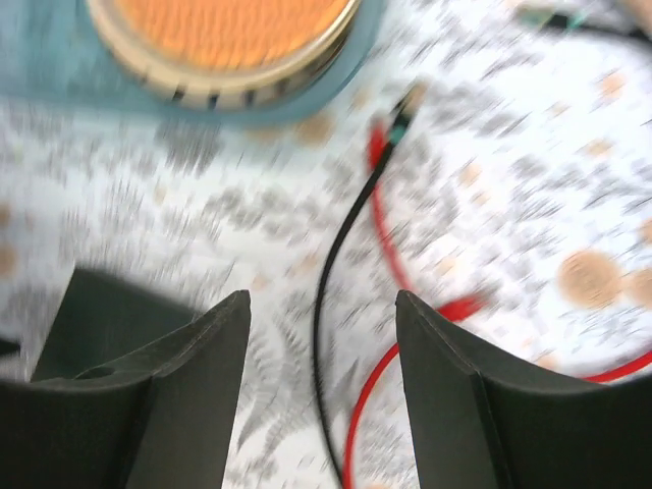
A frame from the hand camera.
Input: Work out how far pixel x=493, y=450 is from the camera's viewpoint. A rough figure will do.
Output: 6 centimeters
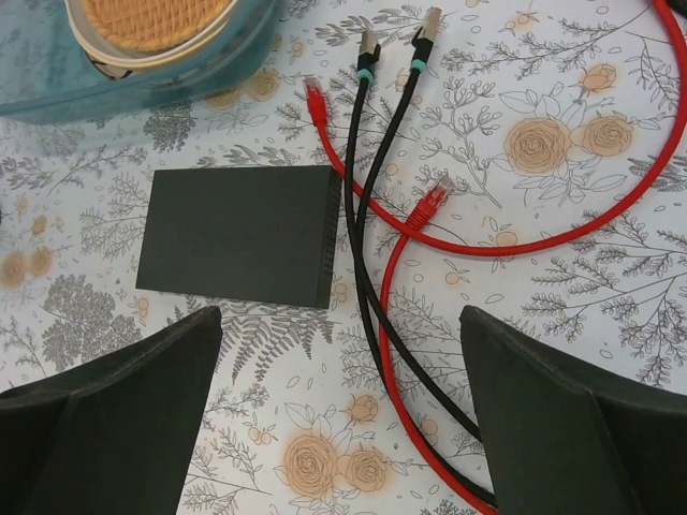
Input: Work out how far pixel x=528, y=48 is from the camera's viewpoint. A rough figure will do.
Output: 28 centimeters
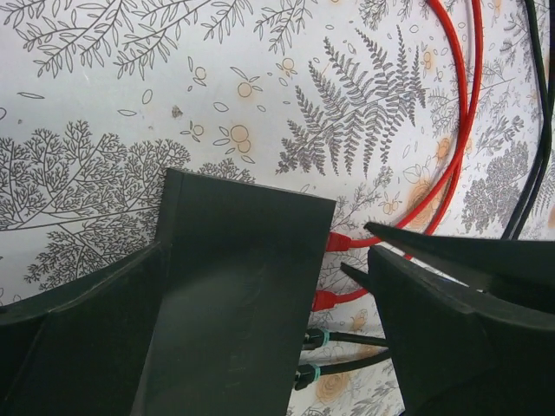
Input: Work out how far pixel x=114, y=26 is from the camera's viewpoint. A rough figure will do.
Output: 15 centimeters
